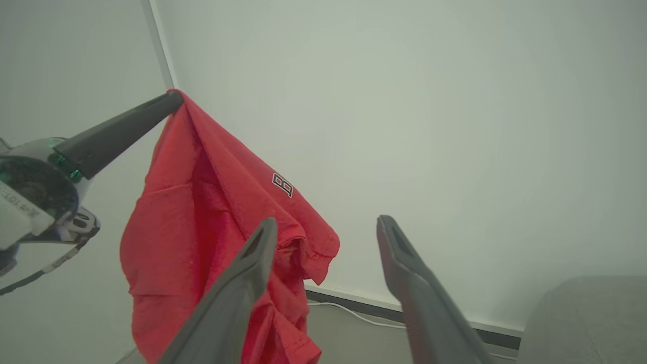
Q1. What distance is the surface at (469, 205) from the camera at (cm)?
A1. About 54.6 centimeters.

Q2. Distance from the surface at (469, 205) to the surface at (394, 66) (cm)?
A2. About 34.0 centimeters.

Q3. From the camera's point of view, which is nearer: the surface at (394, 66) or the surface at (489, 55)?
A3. The surface at (489, 55).

